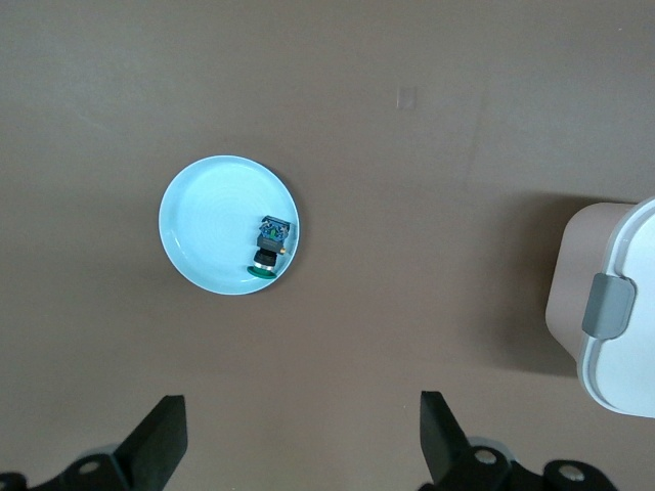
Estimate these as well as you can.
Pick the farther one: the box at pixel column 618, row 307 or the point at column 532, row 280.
the point at column 532, row 280
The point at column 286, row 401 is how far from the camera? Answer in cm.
around 58.5 centimetres
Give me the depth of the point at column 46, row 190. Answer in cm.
around 52.7 centimetres
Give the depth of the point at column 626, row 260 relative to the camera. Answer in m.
around 0.373 metres
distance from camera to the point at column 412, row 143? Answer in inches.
around 19.7 inches
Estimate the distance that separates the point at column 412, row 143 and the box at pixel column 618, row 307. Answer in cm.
around 28.5 centimetres
